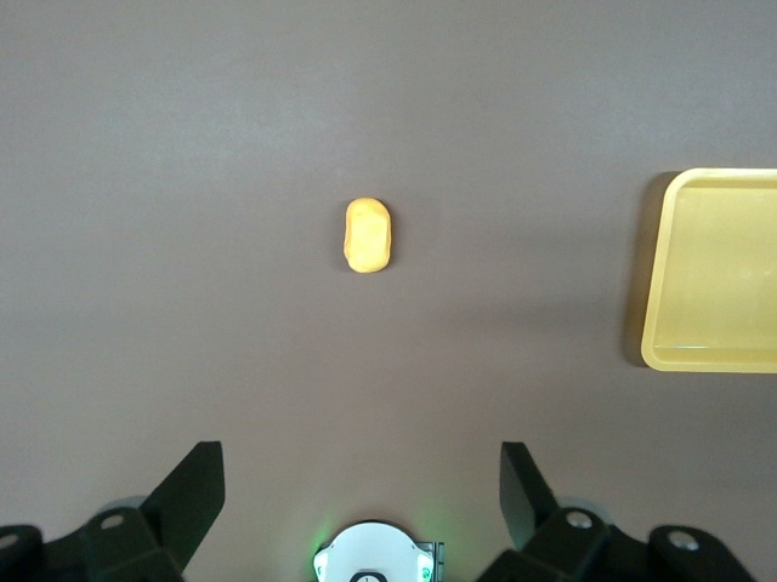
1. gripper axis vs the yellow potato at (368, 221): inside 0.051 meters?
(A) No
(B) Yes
A
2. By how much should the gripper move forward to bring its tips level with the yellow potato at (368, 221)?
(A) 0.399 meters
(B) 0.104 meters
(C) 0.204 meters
A
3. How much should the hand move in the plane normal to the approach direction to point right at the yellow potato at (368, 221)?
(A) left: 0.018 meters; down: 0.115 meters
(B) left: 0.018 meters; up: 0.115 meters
B
